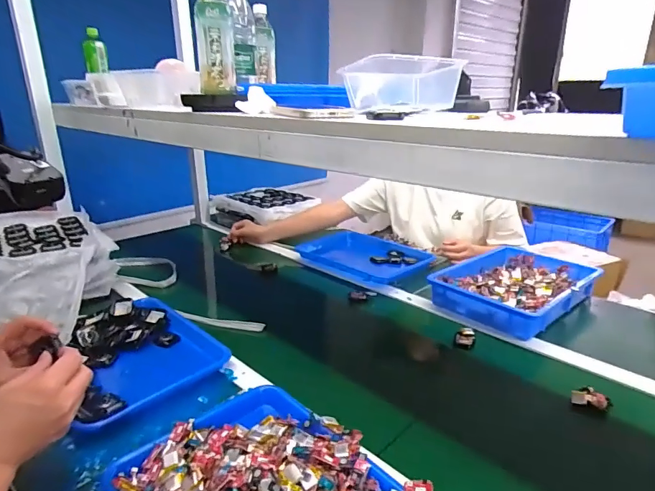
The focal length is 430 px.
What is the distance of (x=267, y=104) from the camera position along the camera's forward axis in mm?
616

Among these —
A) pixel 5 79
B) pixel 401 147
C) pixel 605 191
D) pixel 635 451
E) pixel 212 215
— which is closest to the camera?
pixel 605 191

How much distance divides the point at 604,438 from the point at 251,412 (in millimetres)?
557

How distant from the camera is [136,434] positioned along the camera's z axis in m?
0.60

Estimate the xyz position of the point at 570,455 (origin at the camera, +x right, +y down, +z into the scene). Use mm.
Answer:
(396, 342, 701)

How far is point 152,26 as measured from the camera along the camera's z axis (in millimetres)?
1321

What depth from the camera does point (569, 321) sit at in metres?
0.93

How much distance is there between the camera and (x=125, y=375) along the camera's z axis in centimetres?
72.0

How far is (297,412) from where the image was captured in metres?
0.58

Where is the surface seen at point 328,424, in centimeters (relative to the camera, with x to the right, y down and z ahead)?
(0.1, 23.0, 55.2)

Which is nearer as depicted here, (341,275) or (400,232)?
(341,275)

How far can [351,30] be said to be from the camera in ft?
7.91

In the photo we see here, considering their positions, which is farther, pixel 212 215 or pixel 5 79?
pixel 212 215

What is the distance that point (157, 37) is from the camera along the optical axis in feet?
4.40

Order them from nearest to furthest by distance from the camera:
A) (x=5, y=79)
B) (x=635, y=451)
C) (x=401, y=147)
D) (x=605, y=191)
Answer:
(x=605, y=191)
(x=401, y=147)
(x=635, y=451)
(x=5, y=79)

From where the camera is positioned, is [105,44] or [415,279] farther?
[105,44]

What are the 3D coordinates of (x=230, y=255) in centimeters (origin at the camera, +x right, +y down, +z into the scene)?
(-29.0, 3.1, 129.1)

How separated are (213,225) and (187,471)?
3.498ft

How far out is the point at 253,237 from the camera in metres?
1.25

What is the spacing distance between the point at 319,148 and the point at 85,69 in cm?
97.8

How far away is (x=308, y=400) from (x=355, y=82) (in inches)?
29.28

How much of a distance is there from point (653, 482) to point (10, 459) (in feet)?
2.77

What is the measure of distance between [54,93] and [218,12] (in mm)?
657
